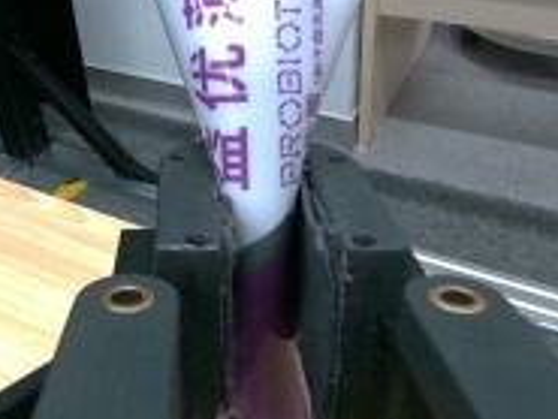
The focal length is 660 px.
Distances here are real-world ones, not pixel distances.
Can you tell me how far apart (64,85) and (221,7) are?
142.6 cm

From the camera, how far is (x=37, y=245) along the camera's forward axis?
1.444 feet

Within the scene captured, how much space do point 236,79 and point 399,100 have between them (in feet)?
5.180

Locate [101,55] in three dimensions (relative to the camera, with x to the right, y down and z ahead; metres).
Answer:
(-0.454, -0.393, 1.609)

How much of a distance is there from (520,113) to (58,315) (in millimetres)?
1377

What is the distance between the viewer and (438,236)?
1.282 metres

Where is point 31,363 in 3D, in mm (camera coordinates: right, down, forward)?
(-142, 88, 370)

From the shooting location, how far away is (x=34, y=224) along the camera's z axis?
17.95 inches

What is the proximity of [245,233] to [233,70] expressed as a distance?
24 millimetres

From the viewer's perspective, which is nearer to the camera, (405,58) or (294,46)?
(294,46)

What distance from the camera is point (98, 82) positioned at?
5.495ft

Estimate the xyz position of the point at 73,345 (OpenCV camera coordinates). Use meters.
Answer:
(-0.020, 0.013, 0.063)

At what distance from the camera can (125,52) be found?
1.580 metres

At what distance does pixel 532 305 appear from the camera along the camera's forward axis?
1.144 m

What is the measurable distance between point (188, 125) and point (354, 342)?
1.561m

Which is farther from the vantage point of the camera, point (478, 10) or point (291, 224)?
point (478, 10)

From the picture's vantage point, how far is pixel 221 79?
0.080m

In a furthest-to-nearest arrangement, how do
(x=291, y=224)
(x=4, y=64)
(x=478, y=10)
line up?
(x=4, y=64) → (x=478, y=10) → (x=291, y=224)

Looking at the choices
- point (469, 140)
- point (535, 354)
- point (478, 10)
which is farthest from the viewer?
point (469, 140)

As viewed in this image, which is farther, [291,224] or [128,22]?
[128,22]

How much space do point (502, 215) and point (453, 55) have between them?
0.610 m

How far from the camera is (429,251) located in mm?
1253

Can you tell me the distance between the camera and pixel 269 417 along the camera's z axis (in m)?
0.104
